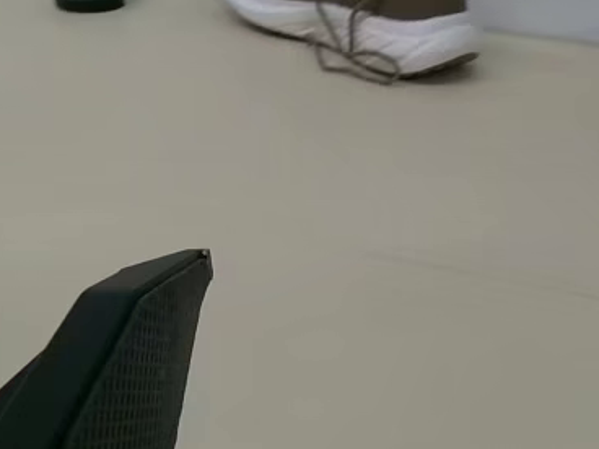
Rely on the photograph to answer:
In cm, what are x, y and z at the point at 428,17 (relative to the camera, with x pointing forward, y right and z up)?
(46.2, 9.5, 15.3)

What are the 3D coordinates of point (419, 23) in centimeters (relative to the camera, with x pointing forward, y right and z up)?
(46.1, 8.8, 14.7)

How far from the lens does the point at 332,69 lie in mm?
497

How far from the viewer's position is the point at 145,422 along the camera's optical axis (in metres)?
0.08

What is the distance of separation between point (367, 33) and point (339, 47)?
0.093 feet

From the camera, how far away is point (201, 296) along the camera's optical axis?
102 mm

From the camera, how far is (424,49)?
18.16 inches

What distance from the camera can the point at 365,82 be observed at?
1.566 ft

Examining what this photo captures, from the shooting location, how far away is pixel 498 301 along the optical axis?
0.26 m

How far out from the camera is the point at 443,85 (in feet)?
1.57

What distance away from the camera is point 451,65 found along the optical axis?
1.607 feet

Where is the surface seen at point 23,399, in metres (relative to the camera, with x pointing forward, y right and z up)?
(0.065, -0.027, -0.017)

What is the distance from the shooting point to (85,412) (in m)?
0.06
